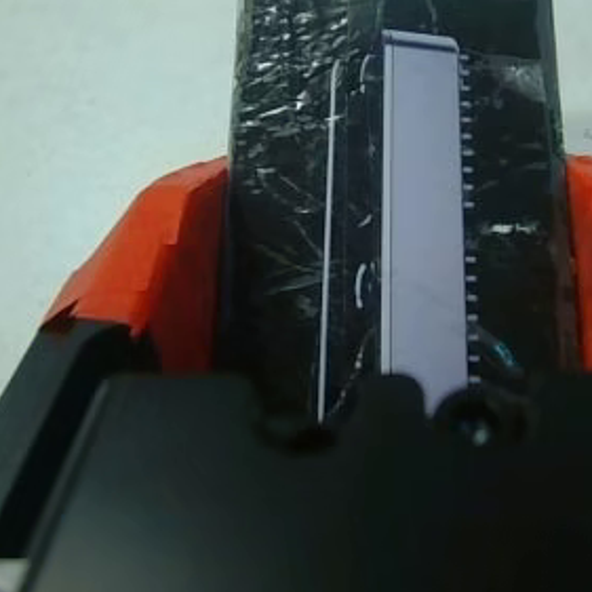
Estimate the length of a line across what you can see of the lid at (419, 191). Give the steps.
Physical size ≈ 5.8 cm
Edge pixels: (230, 194), (565, 190)
Size in the image = √((565 - 230)² + (194 - 190)²) = 335 px
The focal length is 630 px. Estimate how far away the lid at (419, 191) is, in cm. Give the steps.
Depth = focal length · physical size / size in the image = 630 · 5.8 / 335 = 10.9 cm
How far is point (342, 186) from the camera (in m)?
0.109
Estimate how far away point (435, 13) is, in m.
0.122
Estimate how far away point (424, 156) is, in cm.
11.0
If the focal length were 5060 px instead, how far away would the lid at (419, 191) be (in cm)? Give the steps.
Depth = focal length · physical size / size in the image = 5060 · 5.8 / 335 = 87.6 cm
